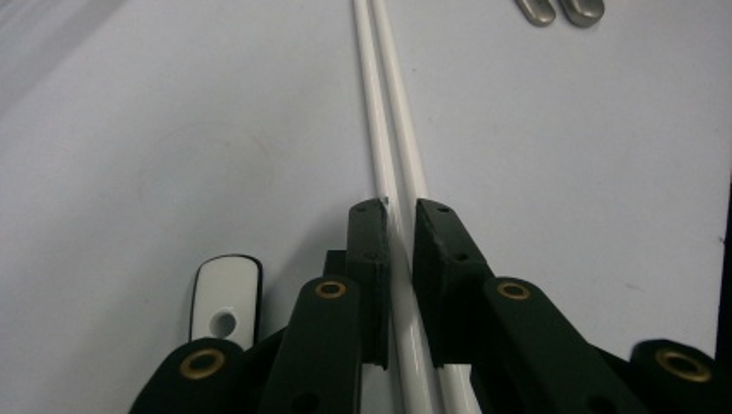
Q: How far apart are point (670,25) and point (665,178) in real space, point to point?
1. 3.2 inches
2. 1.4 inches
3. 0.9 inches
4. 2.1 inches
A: 1.
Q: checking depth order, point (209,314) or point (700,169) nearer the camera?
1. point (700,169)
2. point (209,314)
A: 2.
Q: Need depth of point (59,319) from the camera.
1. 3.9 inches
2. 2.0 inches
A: 1.
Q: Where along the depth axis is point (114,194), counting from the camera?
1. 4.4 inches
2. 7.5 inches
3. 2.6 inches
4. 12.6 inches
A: 1.
